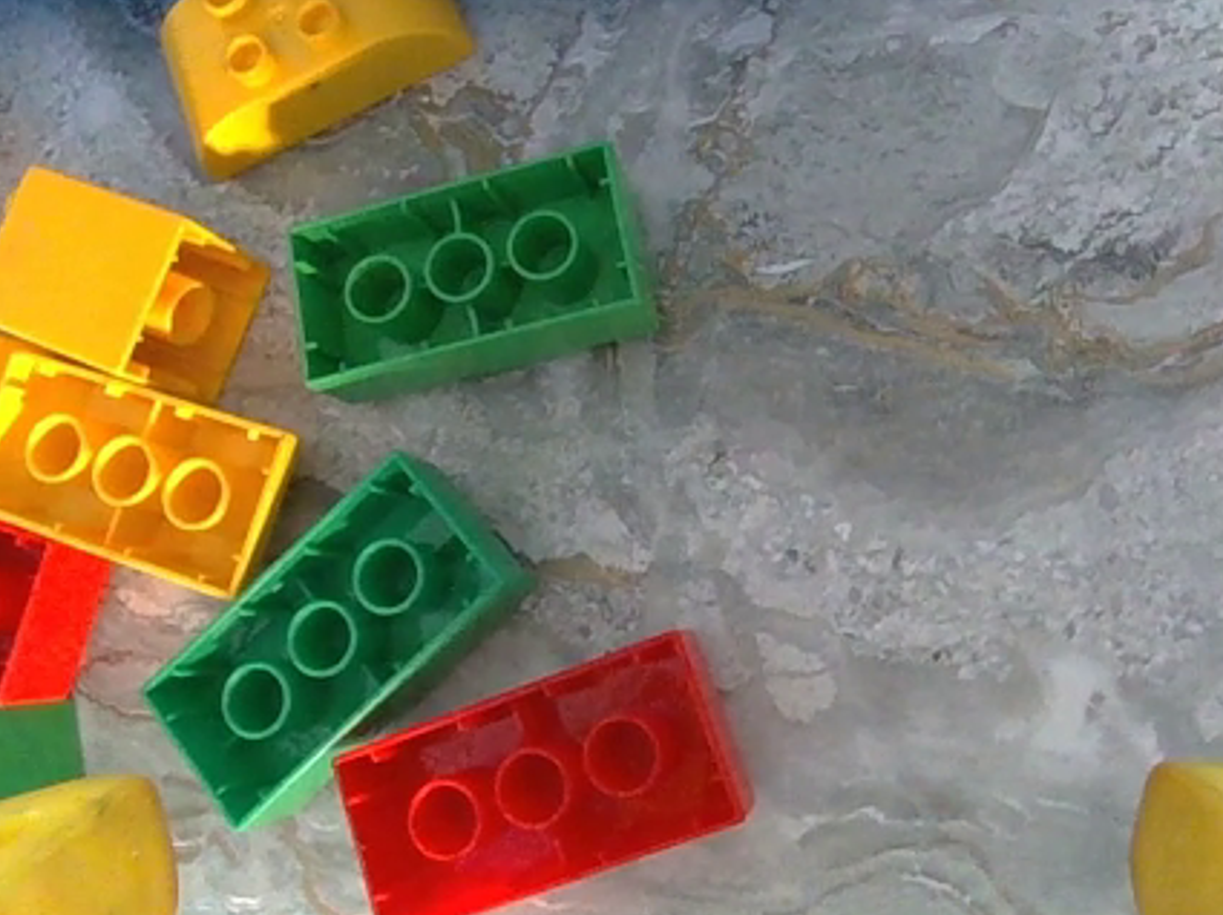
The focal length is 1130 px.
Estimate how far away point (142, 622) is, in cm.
22.6
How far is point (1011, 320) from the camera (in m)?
0.203
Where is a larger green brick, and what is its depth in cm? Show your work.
Location: (513, 269)
Endpoints: (444, 185), (490, 372)
Size in pixels = sqrt((490 - 444)**2 + (372 - 185)**2) = 193 px
True size ~ 3.6 cm
Depth = focal length * true size / size in pixels = 1130 * 3.6 / 193 = 21.1 cm
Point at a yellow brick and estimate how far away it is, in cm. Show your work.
Location: (110, 283)
Endpoints: (89, 362), (146, 206)
Size in pixels = sqrt((146 - 89)**2 + (362 - 206)**2) = 166 px
True size ~ 3.1 cm
Depth = focal length * true size / size in pixels = 1130 * 3.1 / 166 = 21.1 cm
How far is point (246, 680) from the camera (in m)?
0.197
